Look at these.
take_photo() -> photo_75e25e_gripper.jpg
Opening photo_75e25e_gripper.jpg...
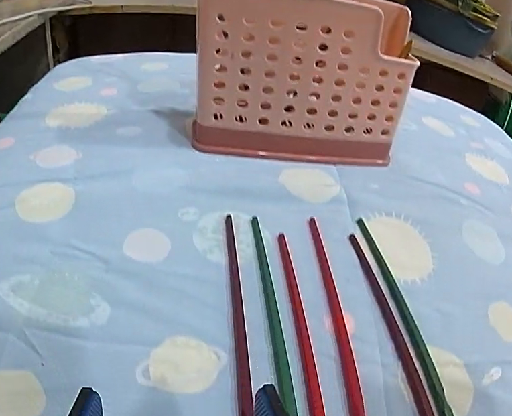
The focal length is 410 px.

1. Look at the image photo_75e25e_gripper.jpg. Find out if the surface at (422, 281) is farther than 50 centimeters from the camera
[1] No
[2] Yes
[1]
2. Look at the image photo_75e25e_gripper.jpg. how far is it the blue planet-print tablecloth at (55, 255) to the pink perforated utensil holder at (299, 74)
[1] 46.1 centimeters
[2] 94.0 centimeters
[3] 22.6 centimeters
[3]
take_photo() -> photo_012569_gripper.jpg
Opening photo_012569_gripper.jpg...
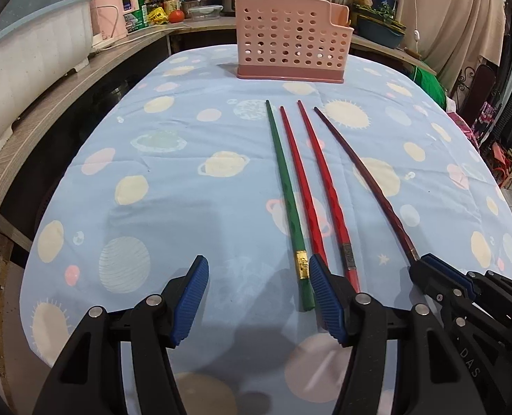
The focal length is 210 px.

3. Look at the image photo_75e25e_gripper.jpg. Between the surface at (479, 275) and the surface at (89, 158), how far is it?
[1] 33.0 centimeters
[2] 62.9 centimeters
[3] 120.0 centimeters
[1]
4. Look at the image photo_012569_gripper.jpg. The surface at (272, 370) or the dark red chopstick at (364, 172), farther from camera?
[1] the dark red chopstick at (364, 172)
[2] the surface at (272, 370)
[1]
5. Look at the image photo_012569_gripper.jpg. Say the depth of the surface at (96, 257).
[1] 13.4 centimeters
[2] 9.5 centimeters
[1]
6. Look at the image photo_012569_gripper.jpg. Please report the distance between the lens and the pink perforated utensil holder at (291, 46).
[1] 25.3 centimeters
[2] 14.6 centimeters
[1]
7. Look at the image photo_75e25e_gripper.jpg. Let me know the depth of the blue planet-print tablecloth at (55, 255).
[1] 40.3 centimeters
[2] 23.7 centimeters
[2]
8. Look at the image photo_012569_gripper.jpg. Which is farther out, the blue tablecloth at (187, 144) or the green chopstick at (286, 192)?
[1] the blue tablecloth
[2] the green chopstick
[1]
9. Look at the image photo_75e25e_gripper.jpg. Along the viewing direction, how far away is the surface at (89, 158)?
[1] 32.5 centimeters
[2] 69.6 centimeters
[1]
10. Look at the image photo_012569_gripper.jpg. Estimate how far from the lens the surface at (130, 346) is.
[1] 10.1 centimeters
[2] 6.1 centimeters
[1]
